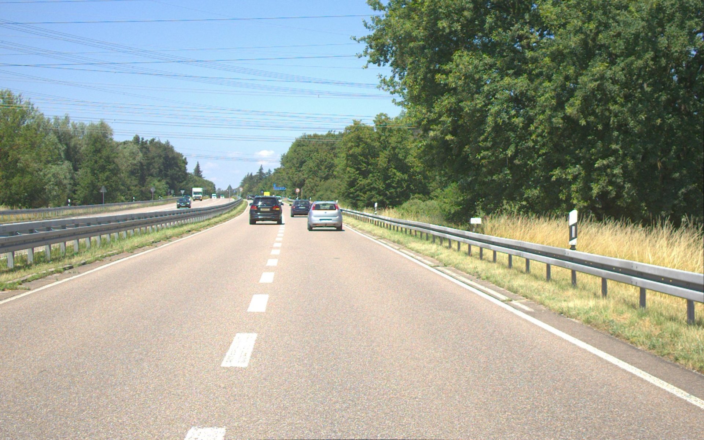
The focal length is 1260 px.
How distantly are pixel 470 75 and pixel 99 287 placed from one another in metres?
22.5

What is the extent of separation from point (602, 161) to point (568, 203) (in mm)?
2341

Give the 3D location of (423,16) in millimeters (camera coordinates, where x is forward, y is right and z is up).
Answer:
(46664, 2729, 7356)

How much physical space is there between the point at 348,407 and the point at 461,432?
1226 mm

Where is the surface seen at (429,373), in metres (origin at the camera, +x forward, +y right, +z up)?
(11.18, 0.71, -1.39)

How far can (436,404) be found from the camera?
9368 mm

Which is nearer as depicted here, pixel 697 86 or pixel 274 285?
pixel 274 285

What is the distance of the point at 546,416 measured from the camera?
29.6 feet

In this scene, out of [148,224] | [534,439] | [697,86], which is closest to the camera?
[534,439]

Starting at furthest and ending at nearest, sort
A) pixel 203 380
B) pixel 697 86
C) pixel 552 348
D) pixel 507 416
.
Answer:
1. pixel 697 86
2. pixel 552 348
3. pixel 203 380
4. pixel 507 416

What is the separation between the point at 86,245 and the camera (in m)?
34.3

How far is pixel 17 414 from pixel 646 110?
29706 mm

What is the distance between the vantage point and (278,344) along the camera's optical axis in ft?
43.7

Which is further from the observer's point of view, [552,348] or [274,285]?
[274,285]

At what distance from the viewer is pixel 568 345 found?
13.5m

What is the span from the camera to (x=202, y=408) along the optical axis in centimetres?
918

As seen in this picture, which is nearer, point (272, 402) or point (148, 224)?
point (272, 402)

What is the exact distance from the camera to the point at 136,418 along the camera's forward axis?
8.83 meters

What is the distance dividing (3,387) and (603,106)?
2894 cm

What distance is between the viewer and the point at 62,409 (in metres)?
9.14

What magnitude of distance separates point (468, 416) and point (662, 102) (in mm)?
31947

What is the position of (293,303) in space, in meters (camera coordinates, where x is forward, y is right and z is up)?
(18.74, -0.84, -1.29)

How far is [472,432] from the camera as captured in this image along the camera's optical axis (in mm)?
8457
